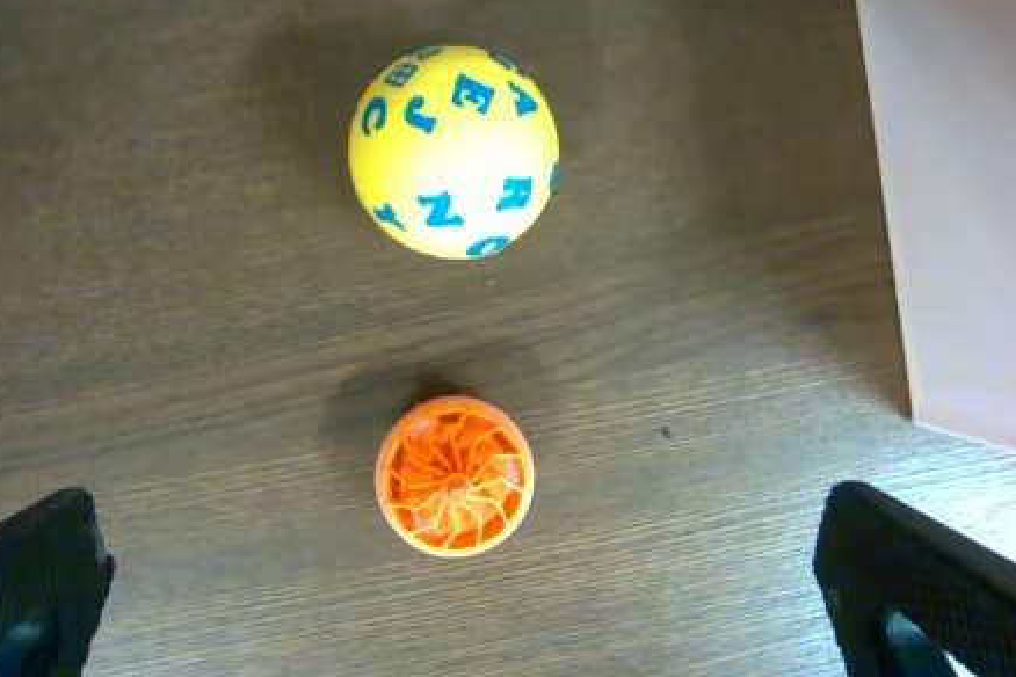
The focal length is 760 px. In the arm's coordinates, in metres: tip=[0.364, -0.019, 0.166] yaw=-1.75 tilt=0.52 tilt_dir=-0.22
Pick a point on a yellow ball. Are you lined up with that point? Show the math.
Yellow ball: pixel (453, 140)
Where the gripper would land: (455, 394)
Gap right in the picture ≈ -0.001 m
Gap up in the picture ≈ 0.075 m
Picture right, in the arm's axes = (cos(yaw), sin(yaw)) = (cos(-1.75), sin(-1.75)) = (-0.178, -0.984)
Picture up, in the arm's axes = (-sin(yaw), cos(yaw)) = (0.984, -0.178)
Move = gap right × picture right + gap up × picture up = -0.001 × (-0.178, -0.984) + 0.075 × (0.984, -0.178) = (0.074, -0.012) m
Goal = tip + move = (0.364, -0.019) + (0.074, -0.012) = (0.438, -0.031) m
Length of the move = √(0.074² + (-0.012)²) = 0.075 m
Lined up (within 0.02 m)? 0.075 ≥ 0.02, so no
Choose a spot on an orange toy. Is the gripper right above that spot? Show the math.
Orange toy: pixel (453, 476)
Where the gripper would land: (455, 394)
Gap right in the picture ≈ -0.001 m
Gap up in the picture ≈ -0.025 m
Picture right, in the arm's axes = (cos(yaw), sin(yaw)) = (cos(-1.75), sin(-1.75)) = (-0.178, -0.984)
Picture up, in the arm's axes = (-sin(yaw), cos(yaw)) = (0.984, -0.178)
Move = gap right × picture right + gap up × picture up = -0.001 × (-0.178, -0.984) + (-0.025) × (0.984, -0.178) = (-0.024, 0.005) m
Goal = tip + move = (0.364, -0.019) + (-0.024, 0.005) = (0.340, -0.014) m
Length of the move = √((-0.024)² + 0.005²) = 0.025 m
Lined up (within 0.02 m)? 0.025 ≥ 0.02, so no
